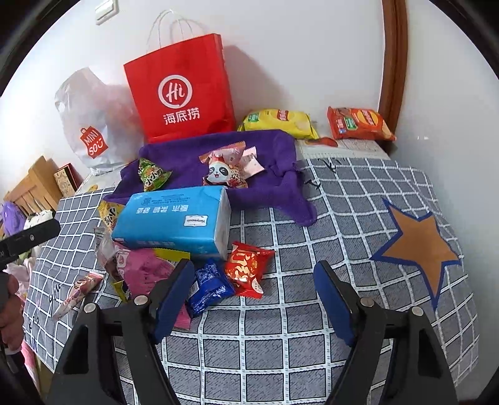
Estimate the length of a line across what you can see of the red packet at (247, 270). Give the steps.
Real size ≈ 4.4 cm
Opposite edges: (224, 264), (263, 275)
Size in the image = √((263 − 224)² + (275 − 264)²) = 41 px
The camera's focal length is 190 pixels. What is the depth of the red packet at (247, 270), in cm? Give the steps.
Distance from the camera = focal length × real size ÷ size in the image = 190 × 4.4 ÷ 41 = 20.4 cm
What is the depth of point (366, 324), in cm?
5.4
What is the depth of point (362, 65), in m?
0.357
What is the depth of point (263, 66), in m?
0.395
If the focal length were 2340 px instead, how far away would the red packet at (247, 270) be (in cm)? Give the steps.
Distance from the camera = focal length × real size ÷ size in the image = 2340 × 4.4 ÷ 41 = 251.1 cm
